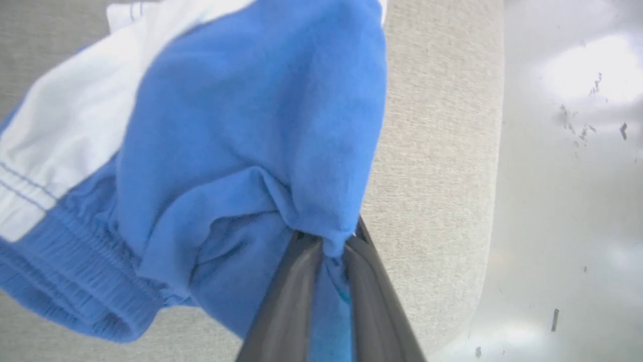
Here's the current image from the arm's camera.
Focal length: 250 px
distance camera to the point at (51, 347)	12.7 cm
